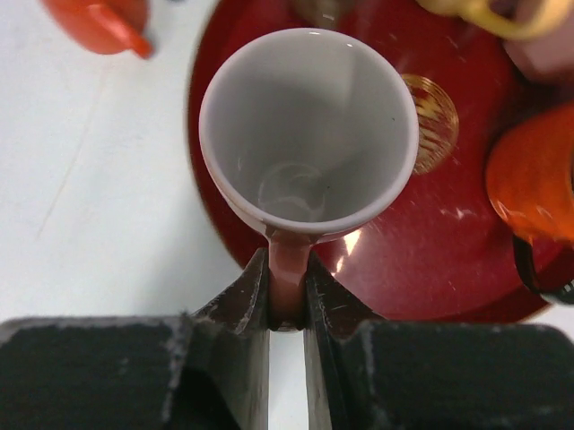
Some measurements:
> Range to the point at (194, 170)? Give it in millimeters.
229 millimeters
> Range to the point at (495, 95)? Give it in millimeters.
241 millimeters
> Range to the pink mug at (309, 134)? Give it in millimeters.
148 millimeters
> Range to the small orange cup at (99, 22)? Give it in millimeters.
219 millimeters
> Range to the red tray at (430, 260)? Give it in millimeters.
249 millimeters
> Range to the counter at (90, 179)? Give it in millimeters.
257 millimeters
